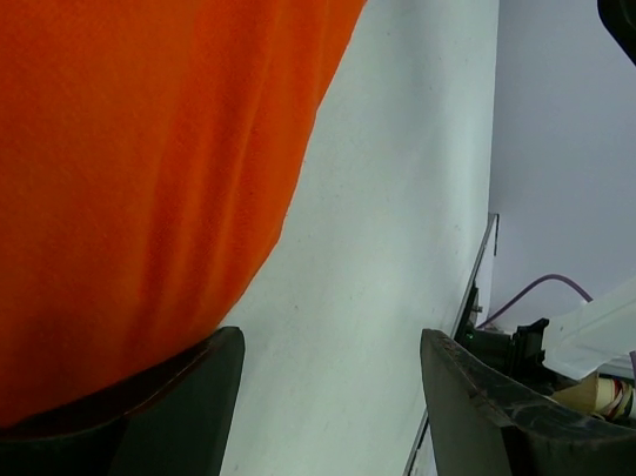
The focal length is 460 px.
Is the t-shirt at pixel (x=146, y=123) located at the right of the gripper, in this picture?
no
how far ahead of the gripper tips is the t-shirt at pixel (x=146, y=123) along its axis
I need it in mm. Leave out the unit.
8
